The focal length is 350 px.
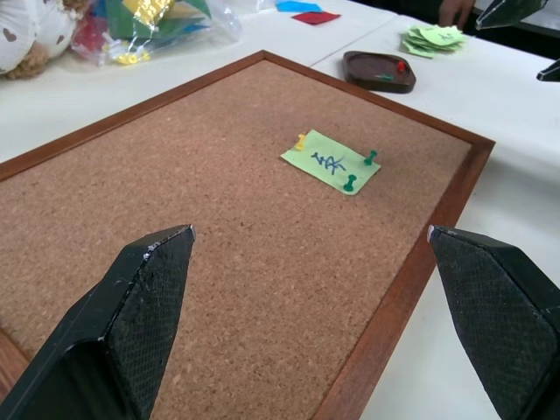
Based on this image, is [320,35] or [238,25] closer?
[238,25]

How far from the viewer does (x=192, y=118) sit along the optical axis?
32.2 centimetres

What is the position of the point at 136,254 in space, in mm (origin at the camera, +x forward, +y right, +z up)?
(76, -32, -10)

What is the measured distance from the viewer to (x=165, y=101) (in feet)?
1.105

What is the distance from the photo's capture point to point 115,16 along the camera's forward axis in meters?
0.400

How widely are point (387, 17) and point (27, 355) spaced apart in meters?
0.724

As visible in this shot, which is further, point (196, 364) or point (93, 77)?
point (93, 77)

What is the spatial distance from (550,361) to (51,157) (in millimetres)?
315

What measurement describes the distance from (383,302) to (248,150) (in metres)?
0.166

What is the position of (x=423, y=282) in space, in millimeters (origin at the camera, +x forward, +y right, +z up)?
(221, 93, -46)

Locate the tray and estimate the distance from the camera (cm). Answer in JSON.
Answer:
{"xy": [379, 72], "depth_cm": 43.5}

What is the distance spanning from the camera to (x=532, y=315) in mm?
63

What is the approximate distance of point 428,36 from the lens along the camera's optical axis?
55.2cm

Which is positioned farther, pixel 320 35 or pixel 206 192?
pixel 320 35

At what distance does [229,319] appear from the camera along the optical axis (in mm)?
191

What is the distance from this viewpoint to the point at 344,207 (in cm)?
26.0

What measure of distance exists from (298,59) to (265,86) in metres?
0.114

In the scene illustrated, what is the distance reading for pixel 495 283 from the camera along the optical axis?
2.89 inches
